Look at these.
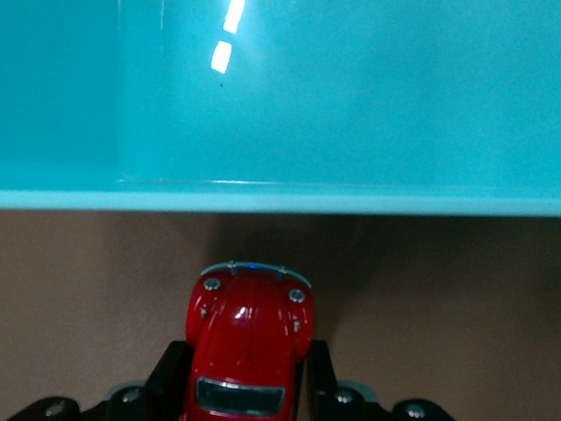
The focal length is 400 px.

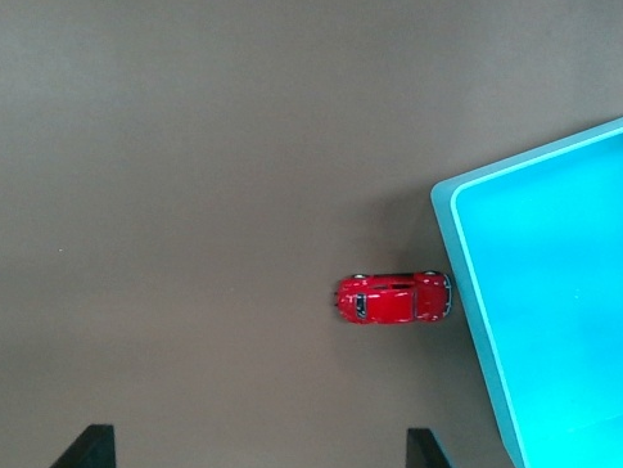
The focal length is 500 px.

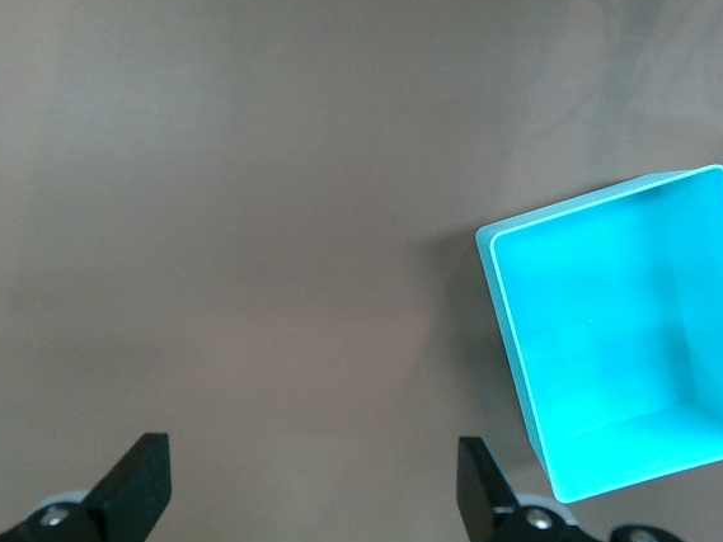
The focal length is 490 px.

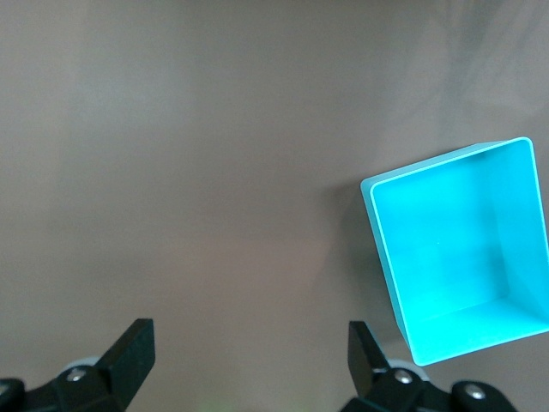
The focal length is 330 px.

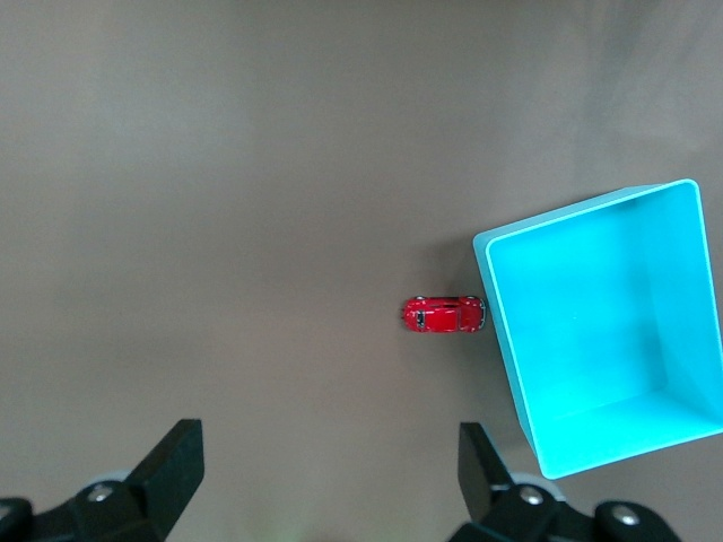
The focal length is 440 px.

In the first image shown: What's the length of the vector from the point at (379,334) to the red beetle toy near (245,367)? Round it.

9 cm.

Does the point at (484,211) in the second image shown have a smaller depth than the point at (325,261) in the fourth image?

Yes.

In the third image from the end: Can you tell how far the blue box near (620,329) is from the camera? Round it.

61 cm.

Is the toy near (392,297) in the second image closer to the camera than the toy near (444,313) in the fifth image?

Yes.

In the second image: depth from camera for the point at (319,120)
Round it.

46 cm.

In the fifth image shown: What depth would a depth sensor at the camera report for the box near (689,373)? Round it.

57 cm.

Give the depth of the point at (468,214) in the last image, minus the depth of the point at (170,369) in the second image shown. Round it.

8 cm.

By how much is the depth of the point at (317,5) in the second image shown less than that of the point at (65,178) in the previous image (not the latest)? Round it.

13 cm.

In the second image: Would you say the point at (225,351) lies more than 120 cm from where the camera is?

No.

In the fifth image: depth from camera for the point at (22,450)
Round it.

64 cm.

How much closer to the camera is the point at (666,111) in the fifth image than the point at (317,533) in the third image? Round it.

11 cm.

